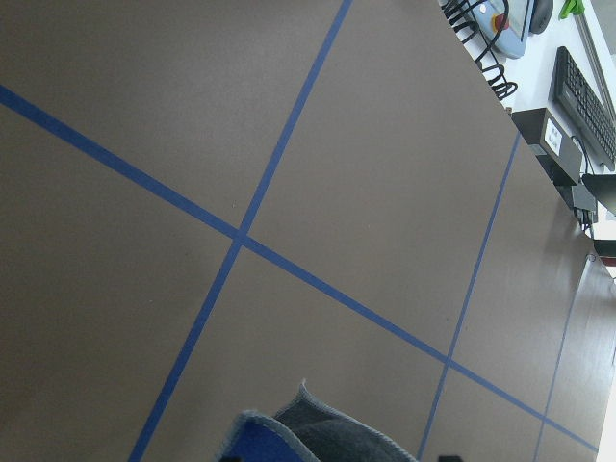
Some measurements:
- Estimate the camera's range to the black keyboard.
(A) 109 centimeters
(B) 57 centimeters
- A
